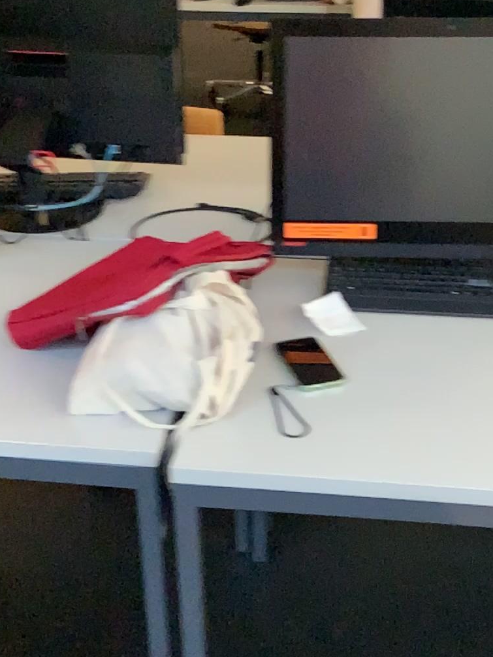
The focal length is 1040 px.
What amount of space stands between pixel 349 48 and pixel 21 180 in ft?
2.61

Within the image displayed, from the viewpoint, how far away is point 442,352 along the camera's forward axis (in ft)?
5.40

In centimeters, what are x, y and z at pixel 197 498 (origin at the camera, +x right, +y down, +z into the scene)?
(-7, 23, 142)

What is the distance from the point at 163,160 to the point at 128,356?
2.74 ft

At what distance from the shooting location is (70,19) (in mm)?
2102

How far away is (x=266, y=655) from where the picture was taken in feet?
6.79

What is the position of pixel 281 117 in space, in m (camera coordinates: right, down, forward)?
(0.06, -0.35, 1.70)

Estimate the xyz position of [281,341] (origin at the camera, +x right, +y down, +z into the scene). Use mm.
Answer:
(56, 22, 1684)

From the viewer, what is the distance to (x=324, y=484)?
1.37 meters

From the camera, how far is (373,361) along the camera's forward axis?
162 cm

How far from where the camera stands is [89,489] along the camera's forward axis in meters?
2.34

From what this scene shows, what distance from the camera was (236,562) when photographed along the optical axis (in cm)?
231

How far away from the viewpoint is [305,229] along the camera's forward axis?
173 centimetres

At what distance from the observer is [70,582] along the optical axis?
7.41 ft
